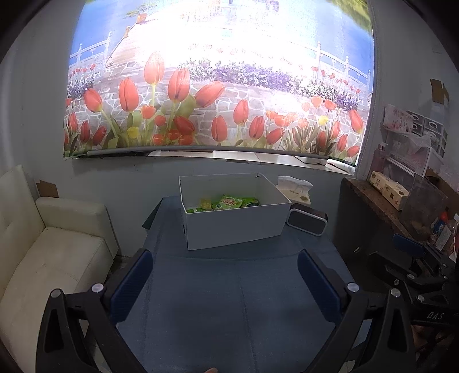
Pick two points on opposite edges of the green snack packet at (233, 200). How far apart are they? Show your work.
True span ≈ 8.3 cm
Opposite edges: (218, 202), (243, 200)
Apparent span = √((243 − 218)² + (202 − 200)²) = 25 px
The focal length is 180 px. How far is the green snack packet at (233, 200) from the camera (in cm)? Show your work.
Depth = focal length × true span ÷ apparent span = 180 × 8.3 ÷ 25 = 59.8 cm
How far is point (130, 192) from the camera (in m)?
0.737
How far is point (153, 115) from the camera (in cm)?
55.5
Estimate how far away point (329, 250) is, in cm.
46.4
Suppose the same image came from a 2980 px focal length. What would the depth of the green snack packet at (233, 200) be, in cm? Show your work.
Depth = focal length × true span ÷ apparent span = 2980 × 8.3 ÷ 25 = 989.4 cm
